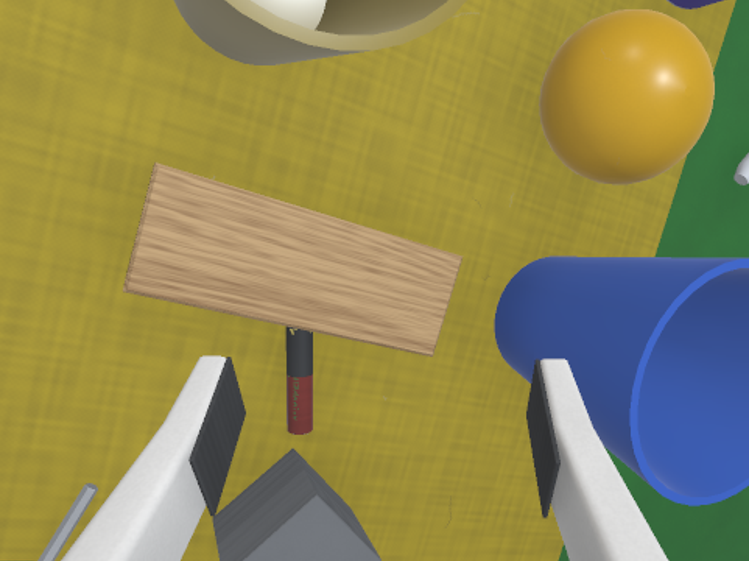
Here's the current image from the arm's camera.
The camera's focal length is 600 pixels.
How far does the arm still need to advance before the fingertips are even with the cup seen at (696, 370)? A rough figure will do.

76 mm

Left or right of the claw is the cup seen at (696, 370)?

right

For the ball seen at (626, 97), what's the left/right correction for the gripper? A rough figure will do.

right by 81 mm

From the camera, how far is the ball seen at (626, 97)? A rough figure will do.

214 mm

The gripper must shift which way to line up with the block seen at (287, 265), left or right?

left

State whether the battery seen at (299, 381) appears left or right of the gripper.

left

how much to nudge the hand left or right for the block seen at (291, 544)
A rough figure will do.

left by 38 mm

